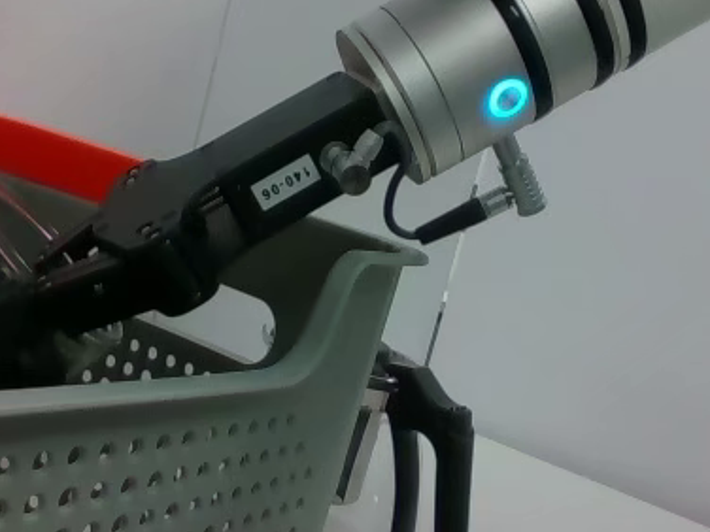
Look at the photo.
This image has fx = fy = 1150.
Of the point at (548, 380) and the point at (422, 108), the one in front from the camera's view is the point at (422, 108).
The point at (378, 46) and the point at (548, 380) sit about sixty-four centimetres from each other.
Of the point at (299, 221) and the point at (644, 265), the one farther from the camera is the point at (644, 265).
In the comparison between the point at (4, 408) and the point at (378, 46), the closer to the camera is the point at (4, 408).
